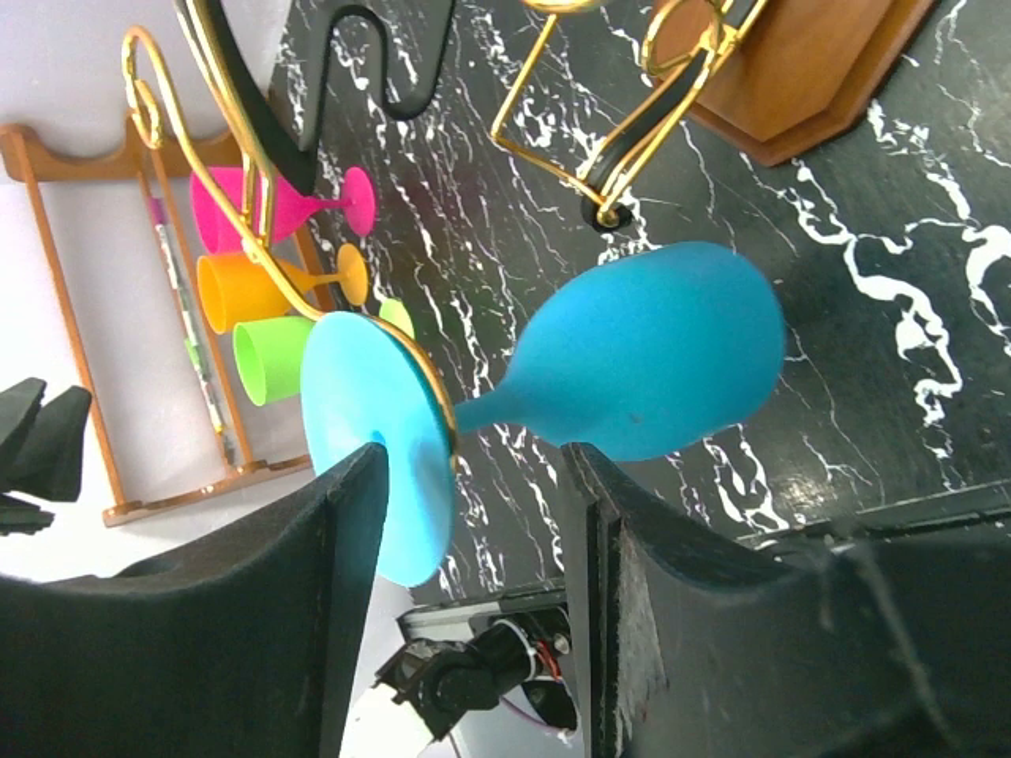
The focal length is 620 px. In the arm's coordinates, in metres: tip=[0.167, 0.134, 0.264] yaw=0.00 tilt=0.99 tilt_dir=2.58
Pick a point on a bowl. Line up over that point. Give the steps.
Bowl: at (648, 371)
Where the gripper would land: (660, 381)
Gap right in the image: about -0.006 m
Gap up in the image: about 0.001 m
Image right, in the arm's axes = (cos(yaw), sin(yaw)) = (cos(0.00), sin(0.00)) = (1.000, 0.000)
Image up, in the arm's axes = (-sin(yaw), cos(yaw)) = (0.000, 1.000)
Move = gap right * image right + gap up * image up = -0.006 * (1.000, 0.000) + 0.001 * (0.000, 1.000) = (-0.006, 0.001) m
New position = tip + move = (0.167, 0.134) + (-0.006, 0.001) = (0.161, 0.135) m
Distance to move = sqrt((-0.006)^2 + 0.001^2) = 0.006 m
Lined up before the move (within 0.02 m)? 0.006 < 0.02, so yes
